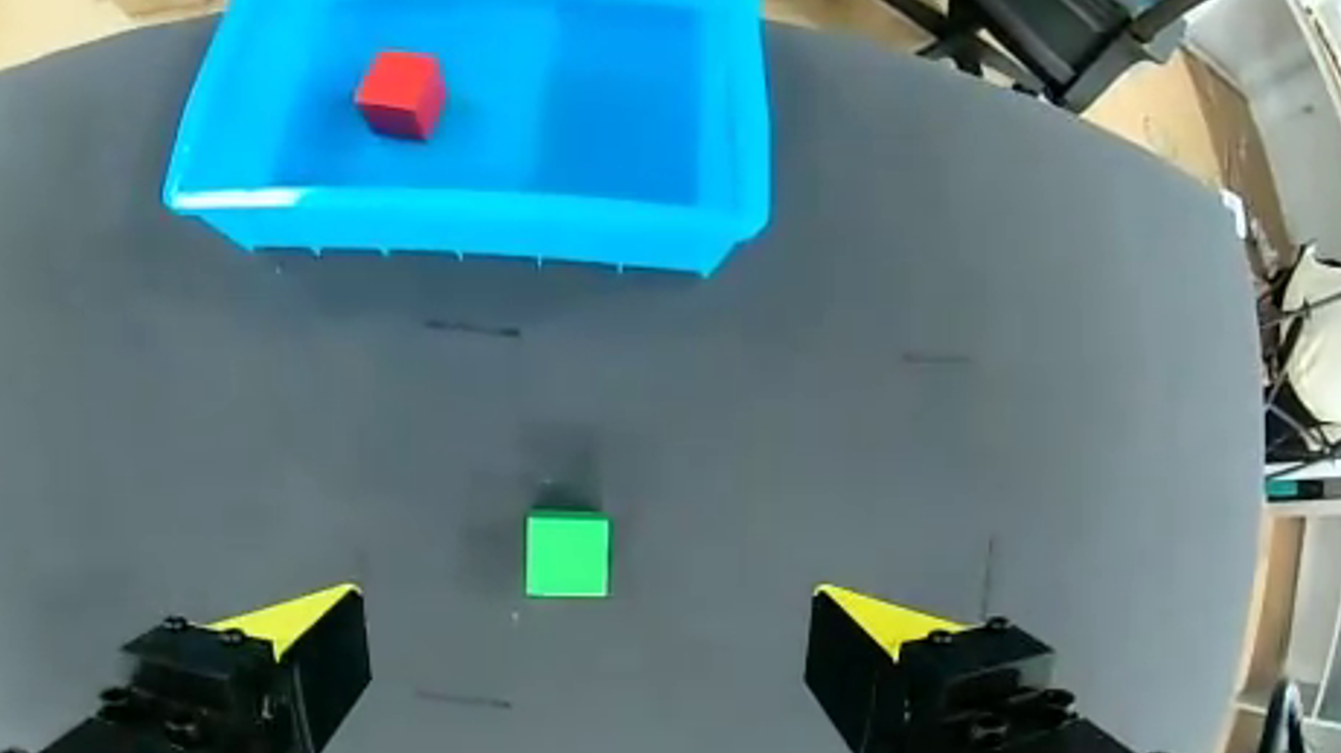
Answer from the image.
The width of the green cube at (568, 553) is 1.2 inches.
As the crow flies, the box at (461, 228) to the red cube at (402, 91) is 3.0 inches.
